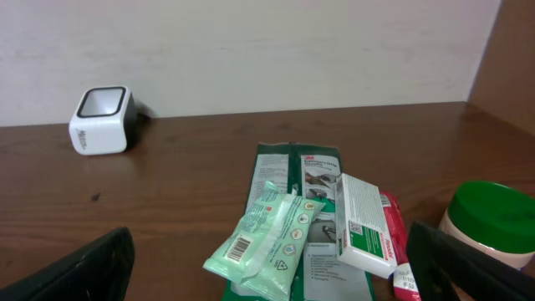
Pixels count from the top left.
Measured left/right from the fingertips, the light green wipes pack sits 1 cm to the left.
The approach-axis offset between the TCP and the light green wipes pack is 11 cm.
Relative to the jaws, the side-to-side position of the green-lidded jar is 19 cm to the right.
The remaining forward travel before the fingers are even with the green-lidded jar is 11 cm.
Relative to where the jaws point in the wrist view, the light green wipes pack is 13 cm down.
